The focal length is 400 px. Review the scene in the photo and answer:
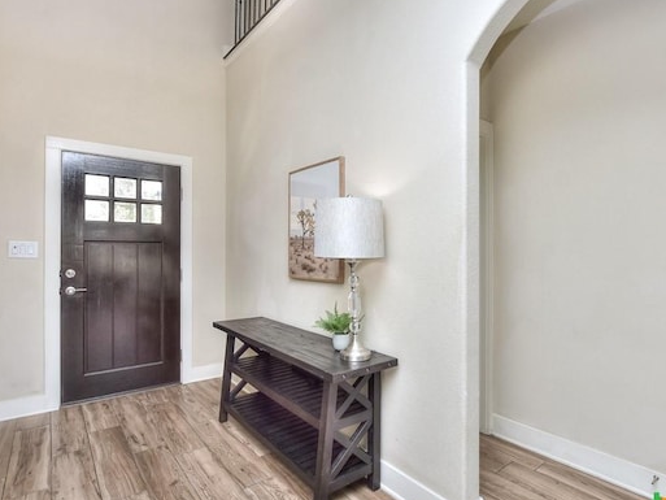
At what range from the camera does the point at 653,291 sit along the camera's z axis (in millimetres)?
1890

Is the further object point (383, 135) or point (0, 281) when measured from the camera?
point (0, 281)

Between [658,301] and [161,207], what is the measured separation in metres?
3.45

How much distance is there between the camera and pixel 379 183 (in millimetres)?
2033

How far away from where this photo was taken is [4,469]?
2.18 m

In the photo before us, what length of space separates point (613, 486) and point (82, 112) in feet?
13.7

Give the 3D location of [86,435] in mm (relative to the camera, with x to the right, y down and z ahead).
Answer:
(-1559, 1177, 2569)

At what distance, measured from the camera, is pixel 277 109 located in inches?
118

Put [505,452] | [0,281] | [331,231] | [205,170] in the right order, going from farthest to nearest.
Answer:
[205,170]
[0,281]
[505,452]
[331,231]

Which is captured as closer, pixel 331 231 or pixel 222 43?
pixel 331 231

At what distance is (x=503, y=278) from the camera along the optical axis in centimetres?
252

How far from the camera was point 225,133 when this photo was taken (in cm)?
378

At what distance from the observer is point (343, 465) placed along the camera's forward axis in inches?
73.4

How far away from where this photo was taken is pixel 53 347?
3.00 metres

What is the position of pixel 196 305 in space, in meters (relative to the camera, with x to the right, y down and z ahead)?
(-1.21, 0.50, 3.59)

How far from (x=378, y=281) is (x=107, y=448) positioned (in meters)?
1.90

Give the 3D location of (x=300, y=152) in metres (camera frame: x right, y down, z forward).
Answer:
(-0.21, -0.65, 2.69)

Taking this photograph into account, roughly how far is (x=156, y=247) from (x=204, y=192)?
2.12 feet

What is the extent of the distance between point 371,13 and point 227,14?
233 cm

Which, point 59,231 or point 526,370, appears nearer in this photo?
point 526,370

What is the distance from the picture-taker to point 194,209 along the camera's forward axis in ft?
11.8

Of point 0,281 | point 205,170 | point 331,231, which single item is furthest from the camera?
point 205,170

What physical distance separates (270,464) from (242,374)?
0.55 m
